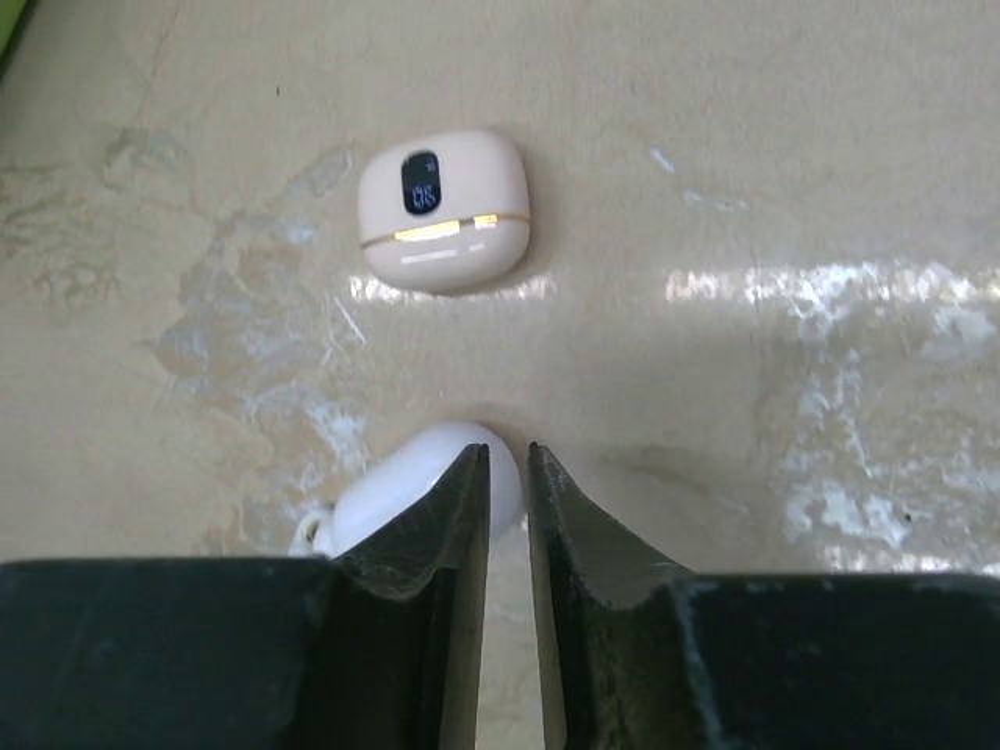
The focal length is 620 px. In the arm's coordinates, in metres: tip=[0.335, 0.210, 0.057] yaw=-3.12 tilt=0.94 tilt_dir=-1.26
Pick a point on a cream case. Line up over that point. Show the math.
Cream case: at (442, 199)
Going straight down, the gripper lands at: (559, 443)
Error right in the picture ≈ -0.025 m
Error up in the picture ≈ 0.070 m
Picture right, in the arm's axes = (cos(yaw), sin(yaw)) = (cos(-3.12), sin(-3.12)) = (-1.000, -0.022)
Picture up, in the arm's axes = (-sin(yaw), cos(yaw)) = (0.022, -1.000)
Move = error right · picture right + error up · picture up = -0.025 · (-1.000, -0.022) + 0.070 · (0.022, -1.000) = (0.027, -0.069) m
New position = tip + move = (0.335, 0.210) + (0.027, -0.069) = (0.362, 0.141) m
Distance to move = √(0.027² + (-0.069)²) = 0.074 m
Lined up already (within 0.02 m)? 0.074 ≥ 0.02, so no
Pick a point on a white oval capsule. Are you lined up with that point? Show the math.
White oval capsule: at (408, 475)
Going straight down, the gripper lands at: (559, 443)
Error right in the picture ≈ -0.039 m
Error up in the picture ≈ -0.009 m
Picture right, in the arm's axes = (cos(yaw), sin(yaw)) = (cos(-3.12), sin(-3.12)) = (-1.000, -0.022)
Picture up, in the arm's axes = (-sin(yaw), cos(yaw)) = (0.022, -1.000)
Move = error right · picture right + error up · picture up = -0.039 · (-1.000, -0.022) + (-0.009) · (0.022, -1.000) = (0.039, 0.010) m
New position = tip + move = (0.335, 0.210) + (0.039, 0.010) = (0.374, 0.220) m
Distance to move = √(0.039² + 0.010²) = 0.040 m
Lined up (within 0.02 m)? 0.040 ≥ 0.02, so no
